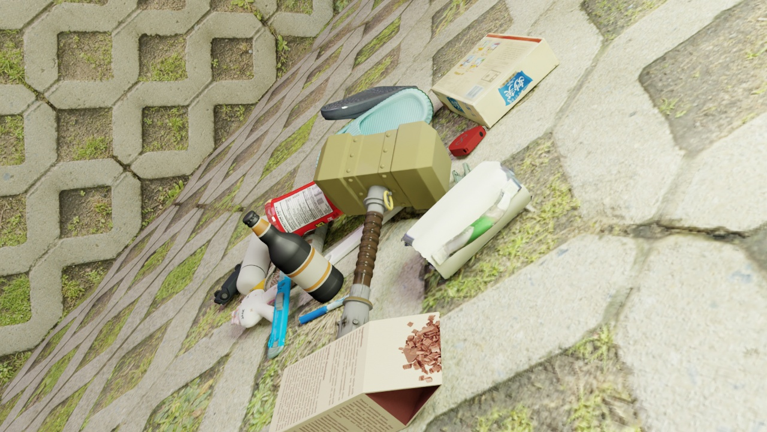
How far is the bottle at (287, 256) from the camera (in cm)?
84.0
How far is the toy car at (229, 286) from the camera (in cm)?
115.2
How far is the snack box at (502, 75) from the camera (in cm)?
95.1
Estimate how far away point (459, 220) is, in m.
0.605
